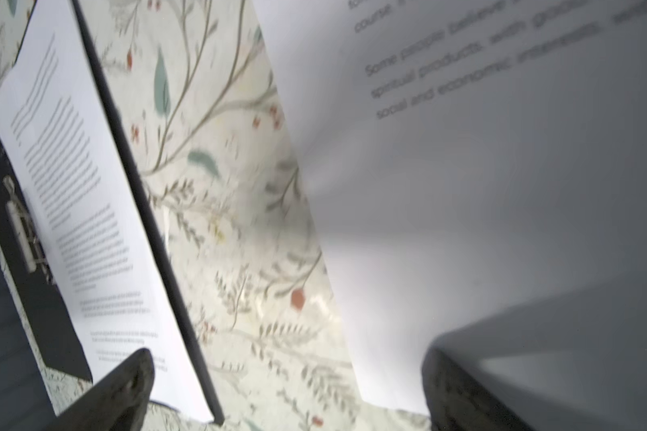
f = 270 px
the white paper sheet at <44, 113> left-right offset from the jaws: 20.3 cm to the left
the white paper sheet at <44, 113> offset from the fingertips along pointing direction: 17.7 cm
